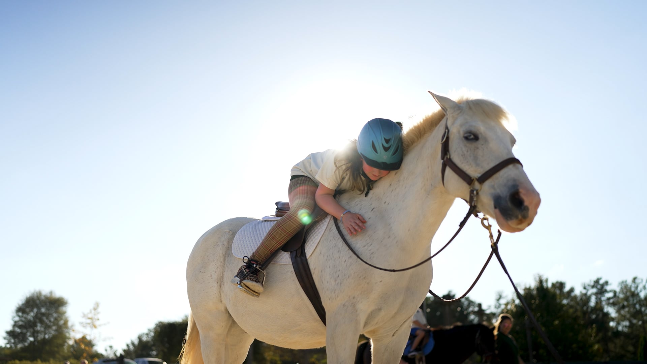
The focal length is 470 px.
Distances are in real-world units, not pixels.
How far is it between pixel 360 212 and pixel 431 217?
552 mm

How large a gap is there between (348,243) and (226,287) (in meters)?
1.58

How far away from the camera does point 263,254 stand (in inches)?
154

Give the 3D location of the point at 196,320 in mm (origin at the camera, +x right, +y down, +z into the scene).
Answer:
(-1284, 1393, 4758)

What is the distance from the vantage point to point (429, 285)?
3.67 meters

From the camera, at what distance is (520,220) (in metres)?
2.65

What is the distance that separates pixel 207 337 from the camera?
4.62 meters

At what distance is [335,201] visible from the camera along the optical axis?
366 cm

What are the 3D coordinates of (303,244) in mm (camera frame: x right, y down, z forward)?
(-161, 501, 3779)

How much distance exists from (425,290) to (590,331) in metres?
47.6

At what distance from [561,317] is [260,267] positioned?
1700 inches

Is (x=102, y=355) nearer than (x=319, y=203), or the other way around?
(x=319, y=203)

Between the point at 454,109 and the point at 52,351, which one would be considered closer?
the point at 454,109

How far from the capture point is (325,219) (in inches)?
149

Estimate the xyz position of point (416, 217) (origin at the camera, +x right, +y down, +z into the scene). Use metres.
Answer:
(0.66, 0.25, 3.34)

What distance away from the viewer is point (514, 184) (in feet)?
8.83

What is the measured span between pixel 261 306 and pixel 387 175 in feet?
5.00

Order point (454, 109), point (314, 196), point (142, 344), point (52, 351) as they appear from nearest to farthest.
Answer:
point (454, 109) < point (314, 196) < point (52, 351) < point (142, 344)

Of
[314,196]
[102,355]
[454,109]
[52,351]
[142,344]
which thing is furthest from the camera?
[142,344]

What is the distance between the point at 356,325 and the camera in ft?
10.5

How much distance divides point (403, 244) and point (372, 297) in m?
0.43

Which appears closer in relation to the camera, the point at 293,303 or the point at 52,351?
the point at 293,303

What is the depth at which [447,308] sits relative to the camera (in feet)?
135
